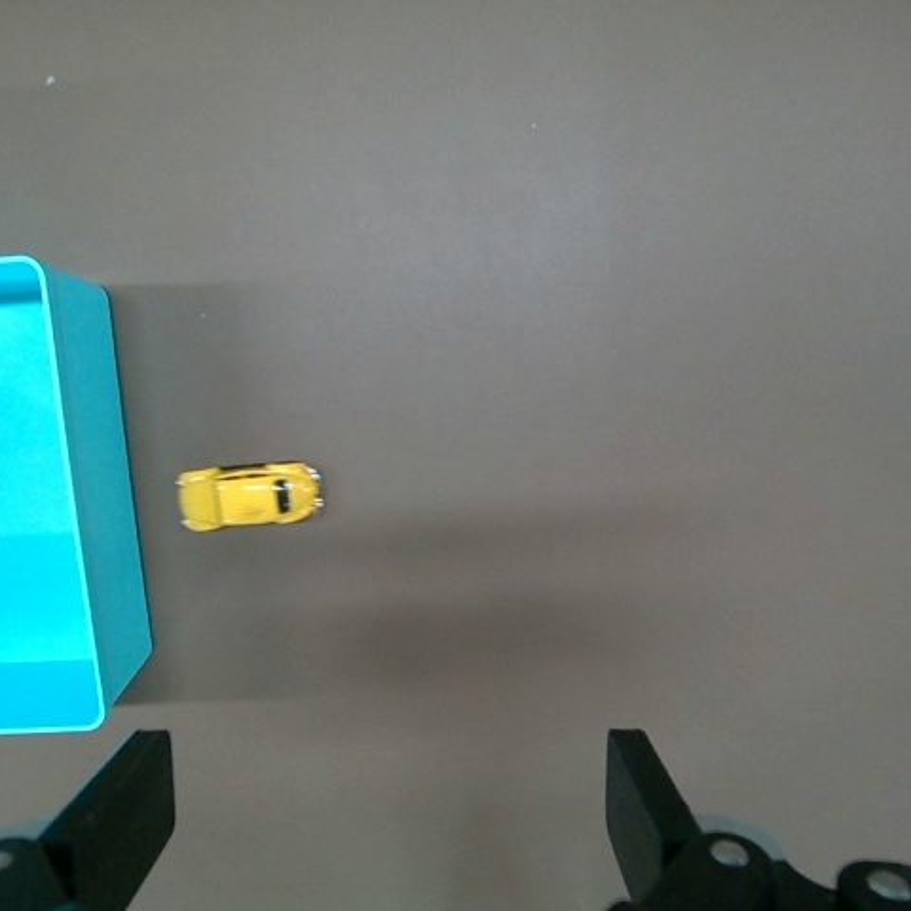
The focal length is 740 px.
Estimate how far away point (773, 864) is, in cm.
10.1
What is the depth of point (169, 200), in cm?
54.2
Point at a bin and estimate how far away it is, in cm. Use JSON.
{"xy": [105, 477], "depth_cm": 53.2}
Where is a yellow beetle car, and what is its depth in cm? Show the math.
Position in the image: (251, 496)
Edges: (178, 502), (322, 488)
Apparent span = sqrt((322 - 178)^2 + (502 - 488)^2) = 145 px
True span ≈ 10.8 cm
Depth = focal length * true span / apparent span = 740 * 10.8 / 145 = 55.1 cm
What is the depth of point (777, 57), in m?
0.51
